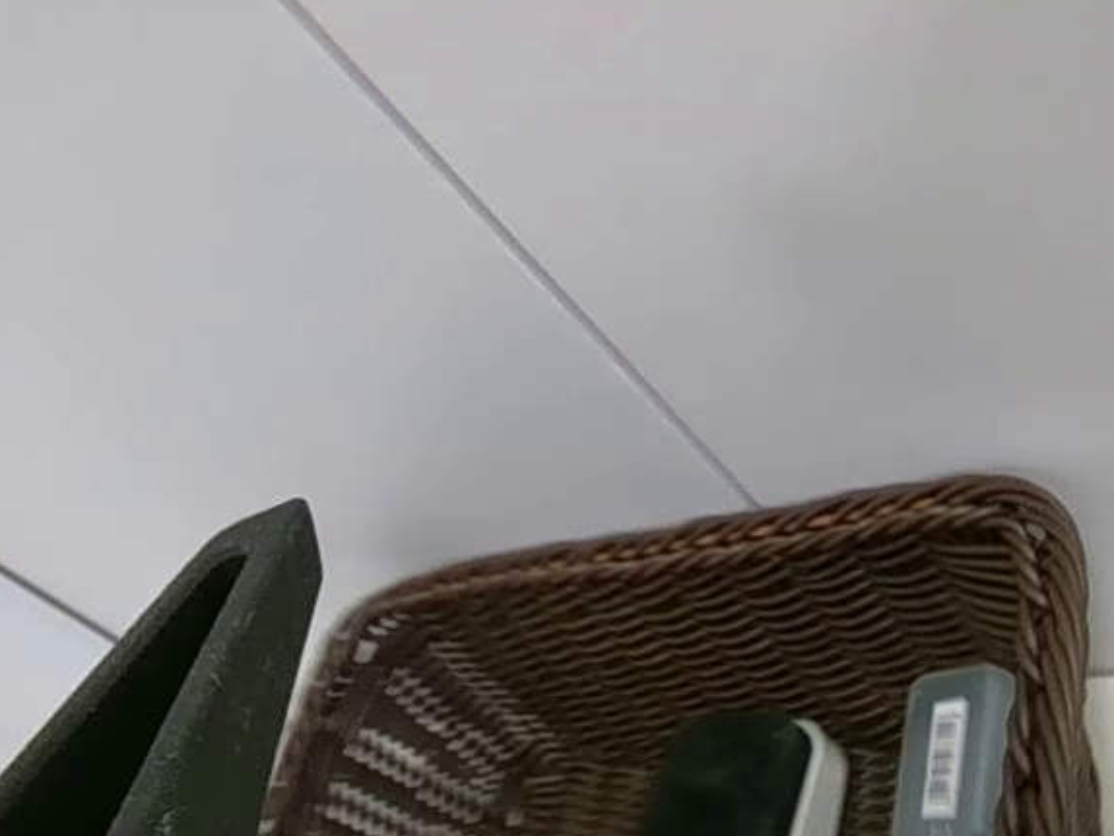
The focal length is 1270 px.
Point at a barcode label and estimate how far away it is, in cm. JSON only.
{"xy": [950, 708], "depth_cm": 36.6}
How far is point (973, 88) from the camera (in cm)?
24.8
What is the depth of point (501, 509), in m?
0.449
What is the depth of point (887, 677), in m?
0.417
